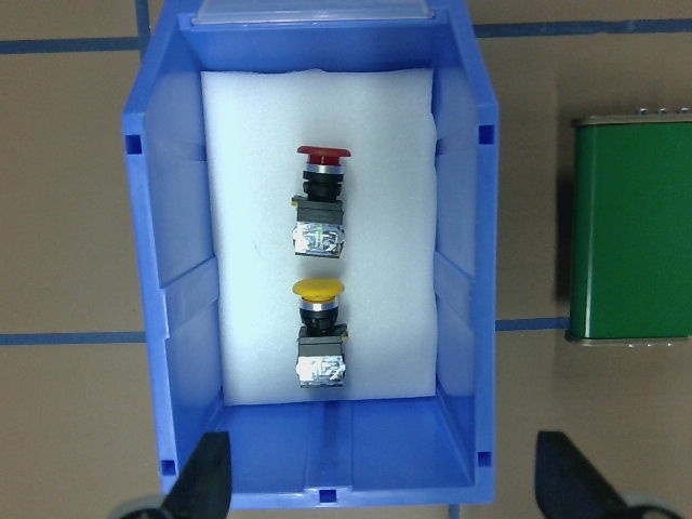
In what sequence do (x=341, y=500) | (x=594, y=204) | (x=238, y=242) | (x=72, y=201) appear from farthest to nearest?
(x=72, y=201)
(x=238, y=242)
(x=594, y=204)
(x=341, y=500)

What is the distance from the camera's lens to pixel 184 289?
31.7 cm

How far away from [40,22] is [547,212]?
0.431 meters

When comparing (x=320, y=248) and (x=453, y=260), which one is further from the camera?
(x=320, y=248)

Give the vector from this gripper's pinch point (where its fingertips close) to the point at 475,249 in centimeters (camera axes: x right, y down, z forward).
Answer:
(5.8, -6.4, 11.8)

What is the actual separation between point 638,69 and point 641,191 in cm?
12.1

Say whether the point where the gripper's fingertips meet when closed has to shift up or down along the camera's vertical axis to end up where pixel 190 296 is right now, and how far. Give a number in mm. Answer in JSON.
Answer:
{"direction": "up", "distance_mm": 34}

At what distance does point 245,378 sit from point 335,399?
0.074 metres

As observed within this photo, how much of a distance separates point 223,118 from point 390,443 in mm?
264

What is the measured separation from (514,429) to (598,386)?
3.30 inches

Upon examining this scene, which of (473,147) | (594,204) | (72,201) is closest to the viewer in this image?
(473,147)

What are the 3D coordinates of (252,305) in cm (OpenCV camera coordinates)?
(-7.6, 3.4, 39.3)

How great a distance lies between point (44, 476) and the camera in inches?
17.78

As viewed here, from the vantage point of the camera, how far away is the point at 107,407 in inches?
17.32

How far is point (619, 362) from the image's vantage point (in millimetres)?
442

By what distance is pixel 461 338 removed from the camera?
31.7 cm

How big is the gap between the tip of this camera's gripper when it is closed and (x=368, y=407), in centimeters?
24.7

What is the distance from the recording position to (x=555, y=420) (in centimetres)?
45.1

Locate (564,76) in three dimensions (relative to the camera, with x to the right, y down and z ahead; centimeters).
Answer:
(17.2, -14.7, 39.8)

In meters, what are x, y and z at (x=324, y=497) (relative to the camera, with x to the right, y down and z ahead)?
(-0.015, 0.146, 0.309)

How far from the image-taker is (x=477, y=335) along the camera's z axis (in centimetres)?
28.6

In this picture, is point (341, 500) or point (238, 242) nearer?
point (341, 500)

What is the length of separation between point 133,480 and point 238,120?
1.094ft

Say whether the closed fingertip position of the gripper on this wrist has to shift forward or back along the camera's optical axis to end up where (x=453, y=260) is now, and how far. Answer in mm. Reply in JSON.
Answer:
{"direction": "forward", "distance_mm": 167}

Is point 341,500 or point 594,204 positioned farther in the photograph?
point 594,204

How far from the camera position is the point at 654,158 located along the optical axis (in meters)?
0.342

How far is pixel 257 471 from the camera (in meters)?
0.328
